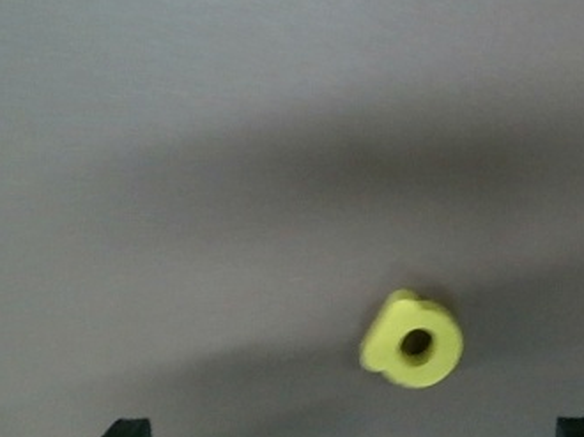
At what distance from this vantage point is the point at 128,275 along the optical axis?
0.664 feet

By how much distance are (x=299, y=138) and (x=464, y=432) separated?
0.102m

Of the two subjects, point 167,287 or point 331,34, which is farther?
point 167,287

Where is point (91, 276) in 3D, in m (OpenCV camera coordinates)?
(-0.055, 0.016, 0.204)

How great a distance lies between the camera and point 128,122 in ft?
0.627

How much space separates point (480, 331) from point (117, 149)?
0.114 meters

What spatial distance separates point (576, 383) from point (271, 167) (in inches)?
4.39

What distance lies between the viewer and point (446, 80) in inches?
7.08

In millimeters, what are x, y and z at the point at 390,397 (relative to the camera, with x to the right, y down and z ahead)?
(30, 53, 206)

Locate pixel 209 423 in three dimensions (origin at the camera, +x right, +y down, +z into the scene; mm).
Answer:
(-23, 60, 213)

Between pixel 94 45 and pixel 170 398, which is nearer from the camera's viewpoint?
pixel 94 45

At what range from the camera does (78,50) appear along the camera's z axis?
0.187m

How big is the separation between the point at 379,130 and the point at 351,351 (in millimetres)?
66

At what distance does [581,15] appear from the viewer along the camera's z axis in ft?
0.564

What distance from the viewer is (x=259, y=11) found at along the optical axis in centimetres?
18.0

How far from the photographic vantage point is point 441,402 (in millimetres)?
205

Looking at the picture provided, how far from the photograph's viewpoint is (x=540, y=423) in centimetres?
20.4

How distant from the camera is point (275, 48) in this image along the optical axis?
0.182m

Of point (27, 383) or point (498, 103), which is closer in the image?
point (498, 103)

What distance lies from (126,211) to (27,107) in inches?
1.47

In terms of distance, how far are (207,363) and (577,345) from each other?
109mm
